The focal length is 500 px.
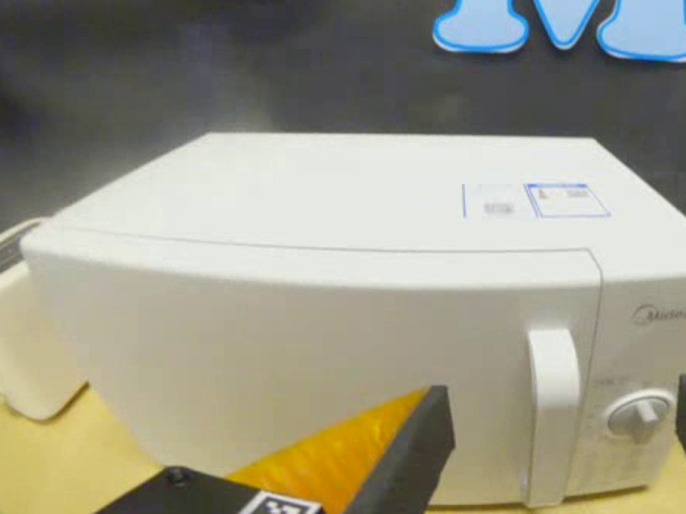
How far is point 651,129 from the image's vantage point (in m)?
0.498

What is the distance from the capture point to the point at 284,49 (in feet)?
1.831

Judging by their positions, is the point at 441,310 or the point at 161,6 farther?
the point at 161,6

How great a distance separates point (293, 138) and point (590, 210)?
327 mm

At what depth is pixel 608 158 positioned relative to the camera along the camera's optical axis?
1.190 feet

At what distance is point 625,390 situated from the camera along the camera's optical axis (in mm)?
243

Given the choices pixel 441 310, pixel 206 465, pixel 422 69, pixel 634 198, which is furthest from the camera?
pixel 422 69

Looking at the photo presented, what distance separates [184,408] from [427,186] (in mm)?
252

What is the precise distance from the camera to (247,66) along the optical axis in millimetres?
573

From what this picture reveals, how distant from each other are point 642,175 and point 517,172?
312mm

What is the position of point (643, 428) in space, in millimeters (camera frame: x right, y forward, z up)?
(172, 253, -134)

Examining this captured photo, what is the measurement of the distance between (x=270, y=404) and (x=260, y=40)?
473 millimetres

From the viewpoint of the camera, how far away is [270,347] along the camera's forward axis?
0.883 ft

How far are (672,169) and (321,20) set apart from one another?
502mm

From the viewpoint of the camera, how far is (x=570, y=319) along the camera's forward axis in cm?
22.5

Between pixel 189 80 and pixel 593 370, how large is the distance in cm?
58.5

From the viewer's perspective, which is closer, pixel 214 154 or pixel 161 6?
pixel 214 154

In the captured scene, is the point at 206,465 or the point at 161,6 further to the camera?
the point at 161,6

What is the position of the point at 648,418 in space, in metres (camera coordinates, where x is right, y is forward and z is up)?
(0.169, 0.244, -0.122)

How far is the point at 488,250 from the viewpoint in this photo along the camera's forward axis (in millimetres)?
238

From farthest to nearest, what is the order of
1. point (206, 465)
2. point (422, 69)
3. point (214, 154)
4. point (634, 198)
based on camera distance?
point (422, 69)
point (214, 154)
point (206, 465)
point (634, 198)

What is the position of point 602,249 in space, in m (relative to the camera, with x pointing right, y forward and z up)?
(0.129, 0.222, 0.002)

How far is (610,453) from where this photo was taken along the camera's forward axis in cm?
27.9
